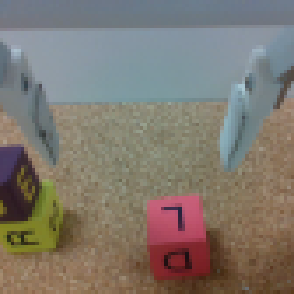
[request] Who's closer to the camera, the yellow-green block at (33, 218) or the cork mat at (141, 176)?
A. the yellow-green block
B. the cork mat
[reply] A. the yellow-green block
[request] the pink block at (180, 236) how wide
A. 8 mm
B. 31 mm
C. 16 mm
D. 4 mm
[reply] B. 31 mm
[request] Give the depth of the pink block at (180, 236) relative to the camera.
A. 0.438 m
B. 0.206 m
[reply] B. 0.206 m
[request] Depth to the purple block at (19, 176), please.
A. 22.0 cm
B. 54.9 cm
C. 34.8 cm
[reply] A. 22.0 cm
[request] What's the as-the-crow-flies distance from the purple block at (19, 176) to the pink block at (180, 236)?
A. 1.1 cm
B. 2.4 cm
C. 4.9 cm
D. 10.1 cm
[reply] D. 10.1 cm
